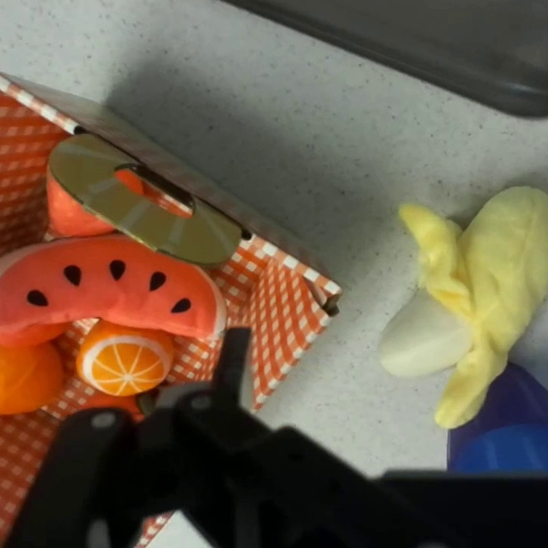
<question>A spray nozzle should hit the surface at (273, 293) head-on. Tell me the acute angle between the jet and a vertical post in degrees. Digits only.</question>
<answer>74</answer>
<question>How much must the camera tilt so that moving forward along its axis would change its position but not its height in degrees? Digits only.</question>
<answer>64</answer>
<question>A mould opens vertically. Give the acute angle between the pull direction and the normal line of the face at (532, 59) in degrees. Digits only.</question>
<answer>6</answer>
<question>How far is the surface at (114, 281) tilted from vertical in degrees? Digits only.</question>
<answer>55</answer>
